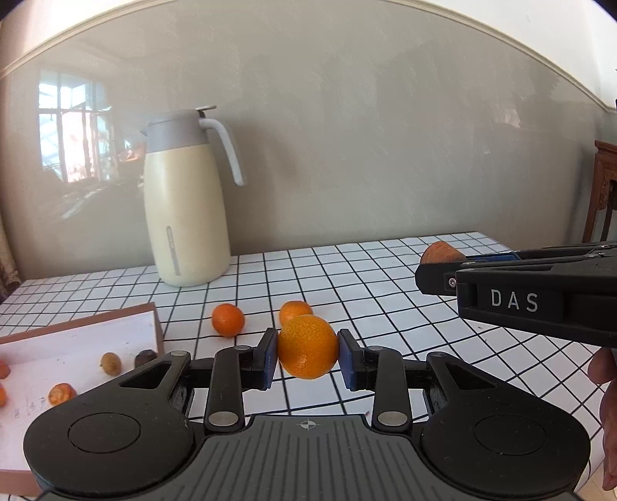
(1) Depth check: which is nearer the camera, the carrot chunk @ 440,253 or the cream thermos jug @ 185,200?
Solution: The carrot chunk, I think.
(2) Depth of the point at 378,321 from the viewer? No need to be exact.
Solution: 351 millimeters.
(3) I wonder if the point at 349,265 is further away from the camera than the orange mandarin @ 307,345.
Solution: yes
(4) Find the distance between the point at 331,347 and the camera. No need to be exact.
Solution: About 138 millimeters from the camera.
